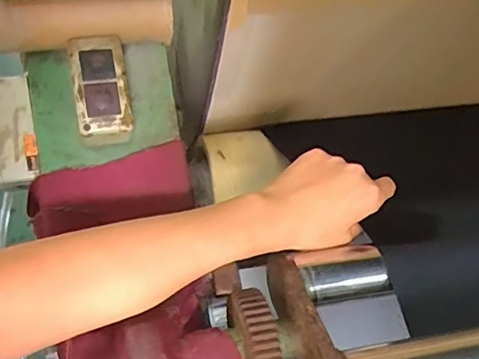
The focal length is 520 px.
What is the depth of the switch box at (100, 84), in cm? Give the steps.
Opposite edges: (94, 38), (108, 143)
Actual size ≈ 8.3 cm
Apparent size = √((108 - 94)² + (143 - 38)²) = 106 px
Depth = focal length × actual size / apparent size = 520 × 8.3 / 106 = 40.7 cm
